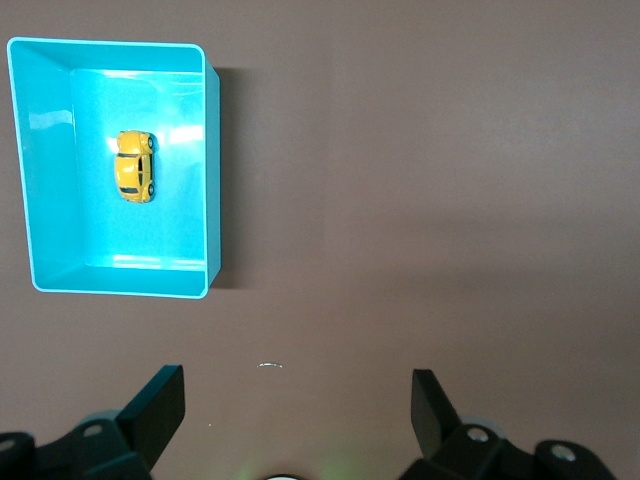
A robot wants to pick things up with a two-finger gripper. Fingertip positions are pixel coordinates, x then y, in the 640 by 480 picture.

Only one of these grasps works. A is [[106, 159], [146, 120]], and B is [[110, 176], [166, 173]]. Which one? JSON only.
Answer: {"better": "B", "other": "slips"}

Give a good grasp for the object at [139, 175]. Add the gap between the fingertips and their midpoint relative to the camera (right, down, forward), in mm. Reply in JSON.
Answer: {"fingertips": [[109, 172], [167, 168]], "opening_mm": 90, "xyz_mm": [-278, -111, 580]}

